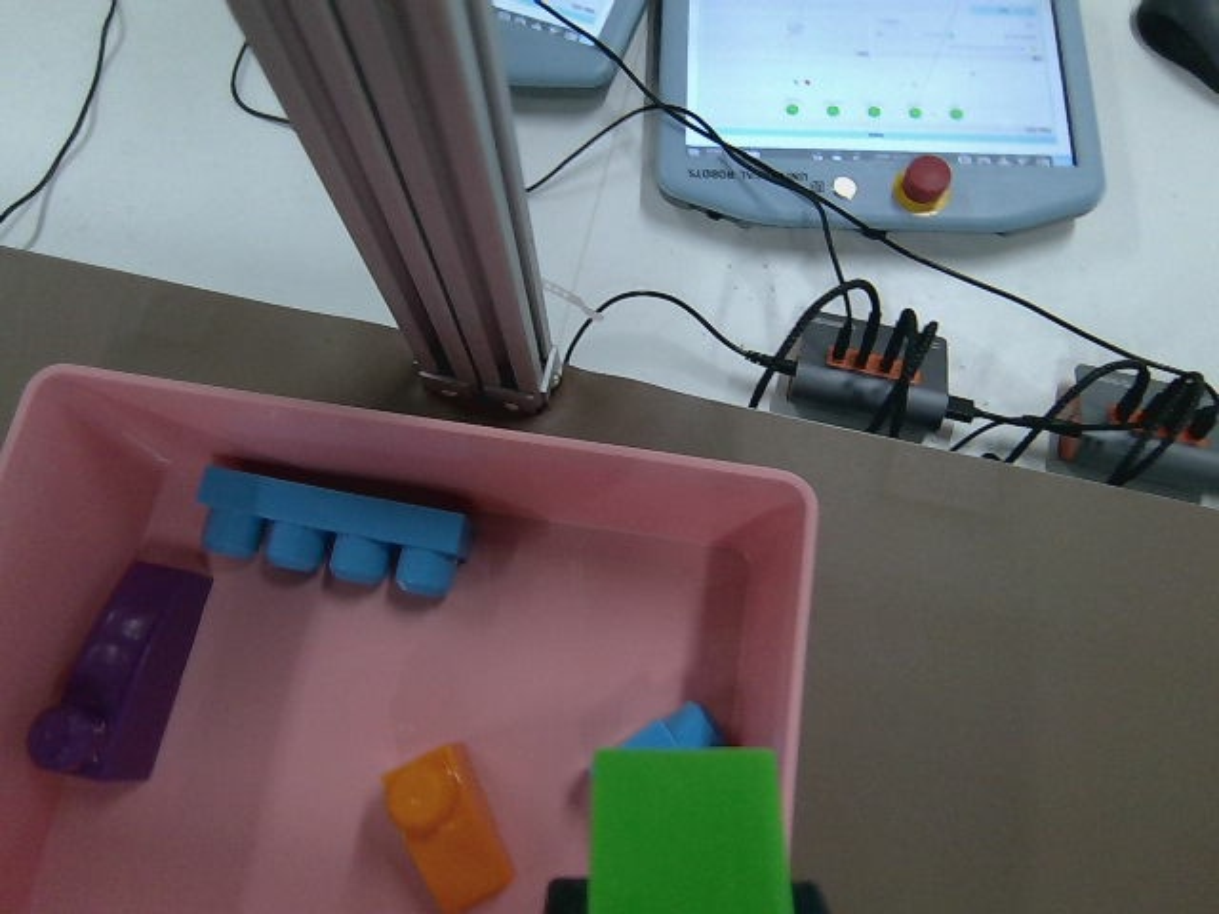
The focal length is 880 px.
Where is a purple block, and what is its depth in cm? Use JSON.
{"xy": [103, 732], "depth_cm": 37.5}
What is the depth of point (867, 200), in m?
0.586
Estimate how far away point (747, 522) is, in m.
0.398
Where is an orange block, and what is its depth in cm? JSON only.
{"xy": [439, 804], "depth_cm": 37.6}
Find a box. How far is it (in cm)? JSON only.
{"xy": [633, 585], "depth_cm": 43.3}
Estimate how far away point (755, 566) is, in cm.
42.4
